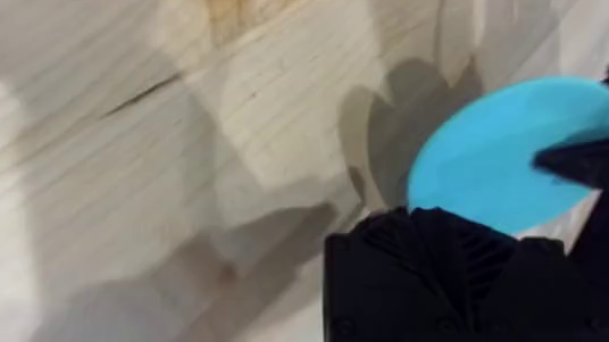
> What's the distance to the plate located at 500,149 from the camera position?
Approx. 8.2 inches
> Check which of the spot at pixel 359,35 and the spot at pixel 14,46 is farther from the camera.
The spot at pixel 359,35
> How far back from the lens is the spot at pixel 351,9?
Approx. 8.1 inches
